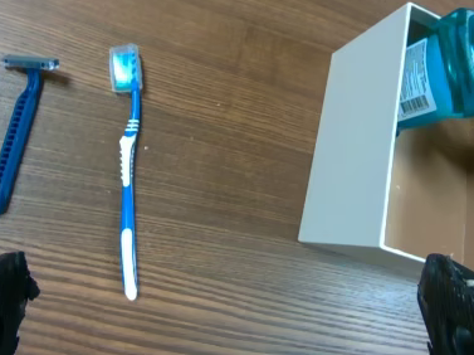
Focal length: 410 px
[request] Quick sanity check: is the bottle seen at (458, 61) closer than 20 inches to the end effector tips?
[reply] Yes.
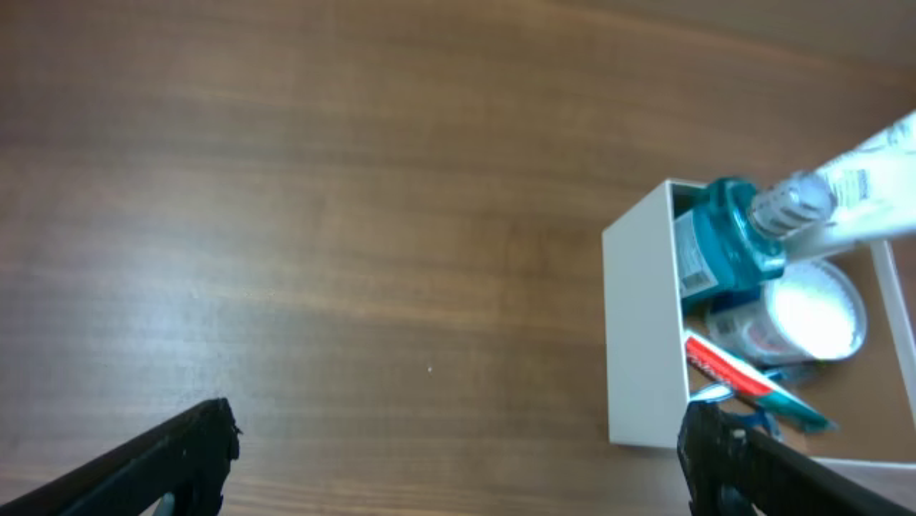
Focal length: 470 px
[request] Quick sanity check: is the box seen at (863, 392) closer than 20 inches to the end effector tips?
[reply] Yes.
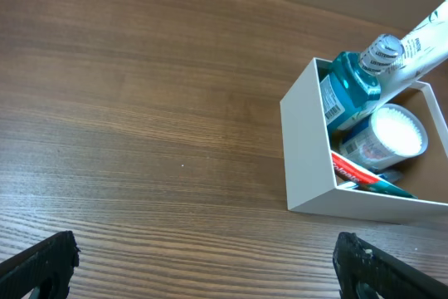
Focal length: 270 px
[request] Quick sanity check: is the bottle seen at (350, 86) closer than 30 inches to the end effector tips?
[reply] Yes.
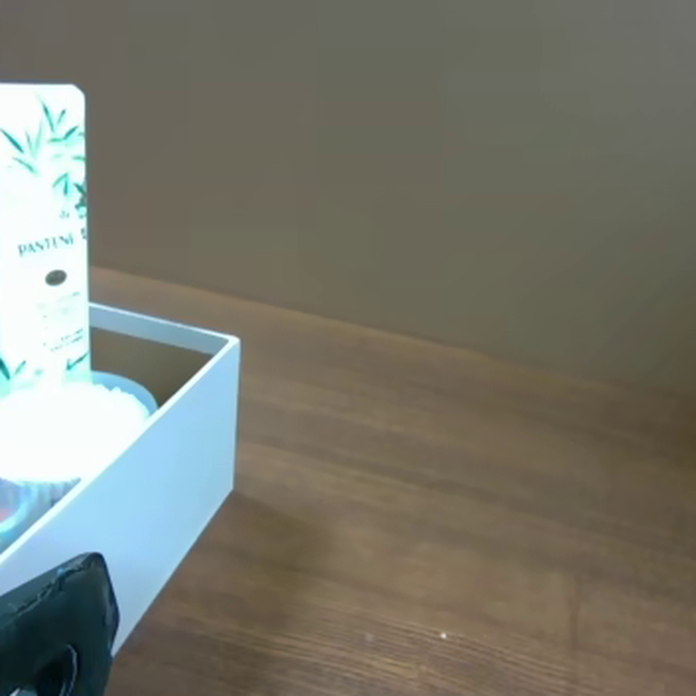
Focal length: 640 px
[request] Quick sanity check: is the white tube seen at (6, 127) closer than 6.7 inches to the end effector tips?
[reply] No.
